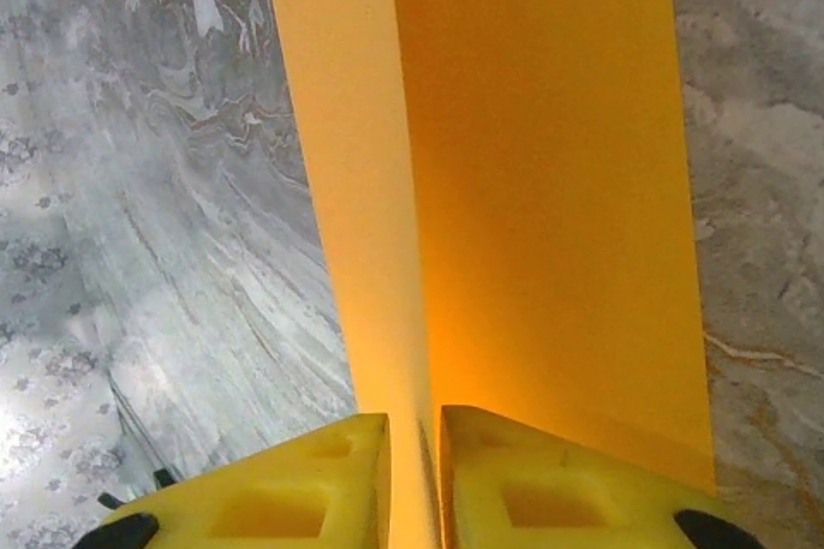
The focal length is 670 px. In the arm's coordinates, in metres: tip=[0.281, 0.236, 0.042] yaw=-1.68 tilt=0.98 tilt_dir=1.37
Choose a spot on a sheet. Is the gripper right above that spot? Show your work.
Sheet: pixel (510, 119)
Spot straight below the gripper: (502, 398)
Gap right in the picture ≈ -0.002 m
Gap up in the picture ≈ 0.043 m
Picture right, in the arm's axes = (cos(yaw), sin(yaw)) = (cos(-1.68), sin(-1.68)) = (-0.109, -0.994)
Picture up, in the arm's axes = (-sin(yaw), cos(yaw)) = (0.994, -0.109)
Move = gap right × picture right + gap up × picture up = -0.002 × (-0.109, -0.994) + 0.043 × (0.994, -0.109) = (0.043, -0.003) m
Target = tip + move = (0.281, 0.236) + (0.043, -0.003) = (0.324, 0.233) m
Length of the move = √(0.043² + (-0.003)²) = 0.043 m
Lined up (within 0.02 m)? 0.043 ≥ 0.02, so no
